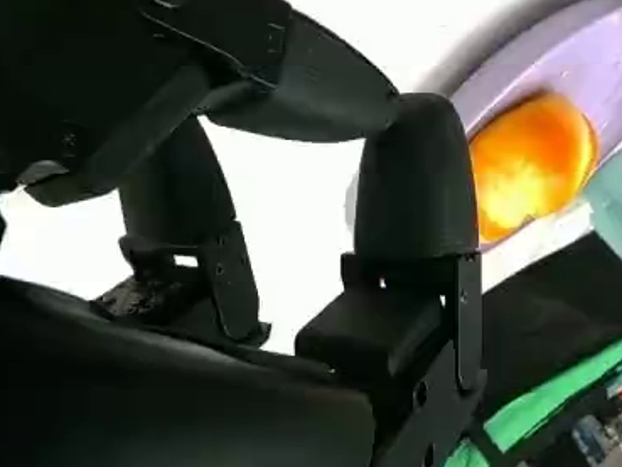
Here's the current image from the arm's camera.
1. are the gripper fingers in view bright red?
No, they're black.
2. Is it the point @ (605,51) or the point at (538,59) that's farther from the camera?
point @ (605,51)
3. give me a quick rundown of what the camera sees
Black robot gripper fingers fill much of the left and center against a bright white surface. At the upper right, a glossy orange-yellow rounded item sits in or on something pale purple. Below that there's a dark area with a green strip and some clutter in the corner.
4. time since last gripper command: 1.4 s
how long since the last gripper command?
The last gripper command was 1.4 s ago.
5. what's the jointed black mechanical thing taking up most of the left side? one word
Gripper
6. What's the range from the camera to the point at (270,319)? (in cm) Leave out the unit.
38.2
7. Is the point at (241,211) less than 10 centimetres away from where the picture was taken?
No.
